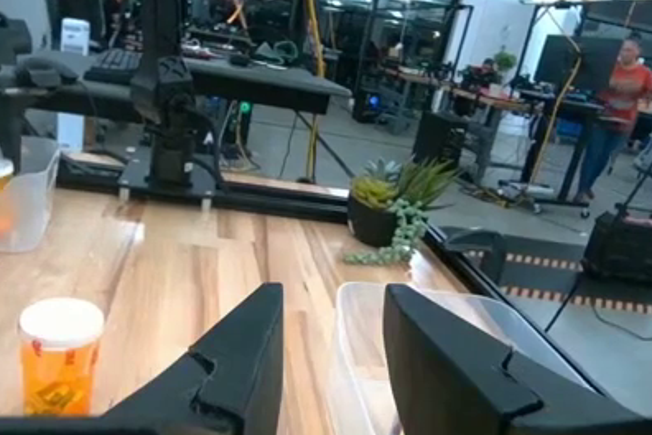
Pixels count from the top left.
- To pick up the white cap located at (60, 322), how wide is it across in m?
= 0.046
